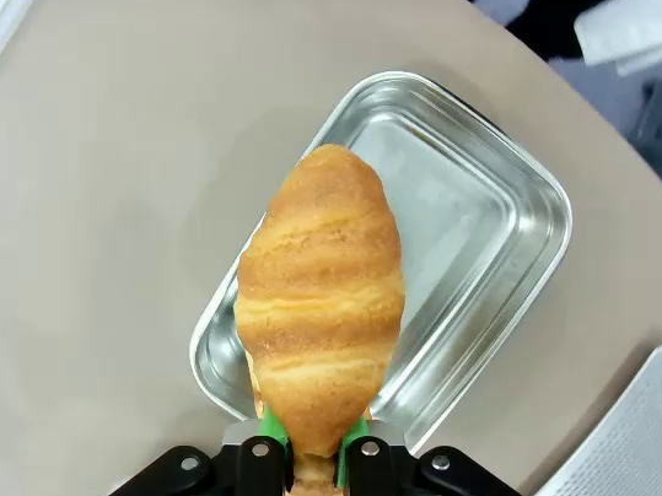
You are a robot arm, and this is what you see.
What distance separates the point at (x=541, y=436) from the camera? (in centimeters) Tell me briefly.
Seen from the camera, the point at (x=541, y=436) lies at a depth of 26.9cm.
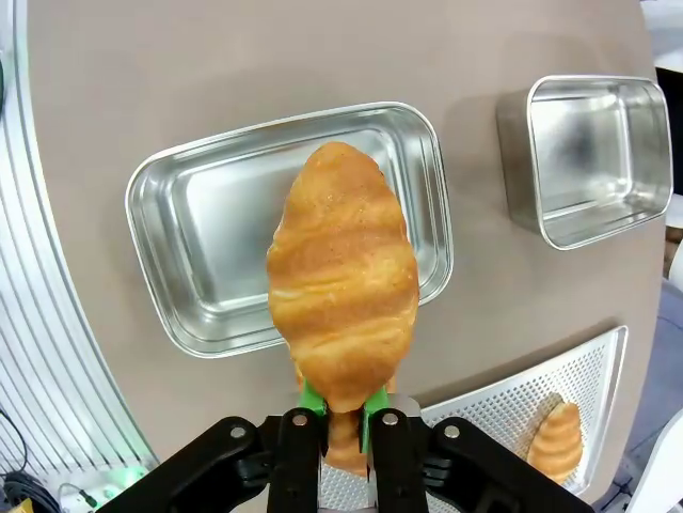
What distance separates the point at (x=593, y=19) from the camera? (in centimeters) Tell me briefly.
Seen from the camera, the point at (x=593, y=19) lies at a depth of 26.2cm.
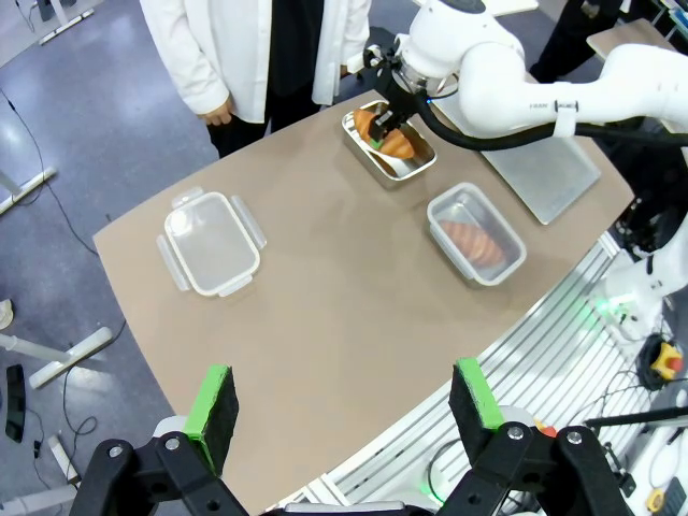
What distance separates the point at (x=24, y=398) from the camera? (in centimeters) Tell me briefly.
Seen from the camera, the point at (x=24, y=398) lies at a depth of 127.4cm.
